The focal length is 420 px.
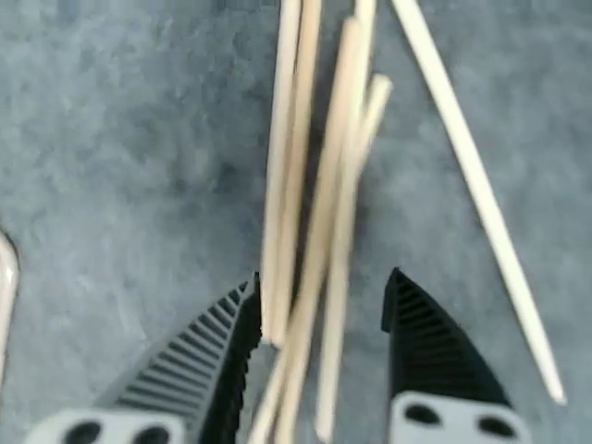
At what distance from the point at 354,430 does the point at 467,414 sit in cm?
10.1

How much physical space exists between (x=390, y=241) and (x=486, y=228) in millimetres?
31

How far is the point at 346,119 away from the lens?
0.134m

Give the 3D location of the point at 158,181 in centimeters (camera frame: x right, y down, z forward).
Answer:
(-4.7, -1.3, 15.2)

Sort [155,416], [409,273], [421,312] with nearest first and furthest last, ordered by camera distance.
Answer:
[155,416] → [421,312] → [409,273]

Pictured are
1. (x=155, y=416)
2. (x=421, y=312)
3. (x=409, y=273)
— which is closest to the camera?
(x=155, y=416)

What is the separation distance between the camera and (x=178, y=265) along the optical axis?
15.8 centimetres

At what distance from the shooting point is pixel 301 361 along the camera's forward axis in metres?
0.151

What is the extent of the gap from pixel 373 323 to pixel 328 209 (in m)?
0.046

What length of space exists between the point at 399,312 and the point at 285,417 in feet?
0.258

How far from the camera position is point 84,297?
16.3 centimetres

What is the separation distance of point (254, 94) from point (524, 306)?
11.3 cm

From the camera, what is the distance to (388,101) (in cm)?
13.4

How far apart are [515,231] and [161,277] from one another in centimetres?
12.5

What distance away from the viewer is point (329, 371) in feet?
0.501

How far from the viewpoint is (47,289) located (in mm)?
164

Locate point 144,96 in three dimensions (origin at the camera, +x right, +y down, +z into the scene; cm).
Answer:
(-4.9, -4.2, 14.6)

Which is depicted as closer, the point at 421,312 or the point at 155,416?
the point at 155,416

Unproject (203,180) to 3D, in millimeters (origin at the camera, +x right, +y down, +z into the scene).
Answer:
(-30, -13, 150)

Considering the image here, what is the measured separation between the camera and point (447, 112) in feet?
0.430

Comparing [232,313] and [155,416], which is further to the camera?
[232,313]

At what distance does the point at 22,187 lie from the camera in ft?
0.511
